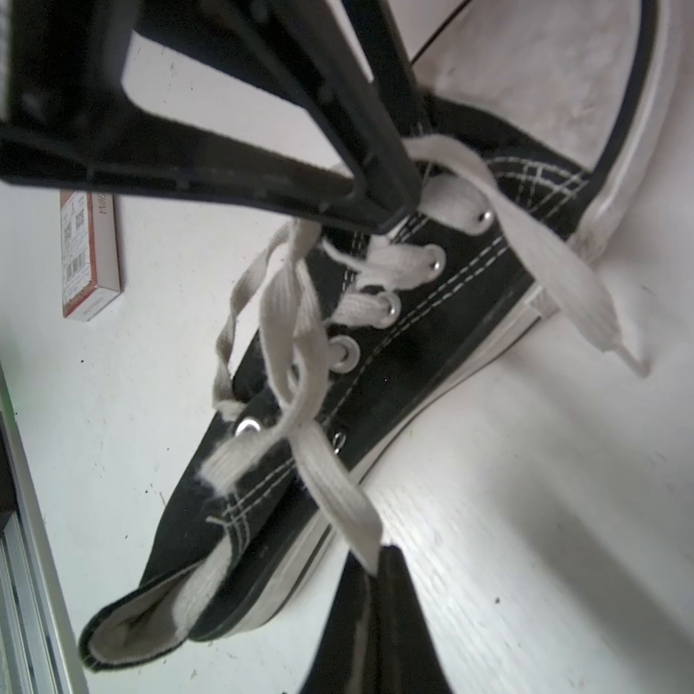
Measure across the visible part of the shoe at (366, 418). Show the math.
Actual span ≈ 21.4 cm
Edges: (191, 638), (677, 30)
Apparent span = √((677 − 191)² + (638 − 30)²) = 778 px
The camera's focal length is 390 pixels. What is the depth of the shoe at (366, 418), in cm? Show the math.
Depth = focal length × actual span / apparent span = 390 × 21.4 / 778 = 10.7 cm
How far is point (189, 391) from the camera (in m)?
0.210
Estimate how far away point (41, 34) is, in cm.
5.1
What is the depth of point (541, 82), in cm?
9.5
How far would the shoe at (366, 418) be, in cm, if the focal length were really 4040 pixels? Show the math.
Depth = focal length × actual span / apparent span = 4040 × 21.4 / 778 = 111.1 cm
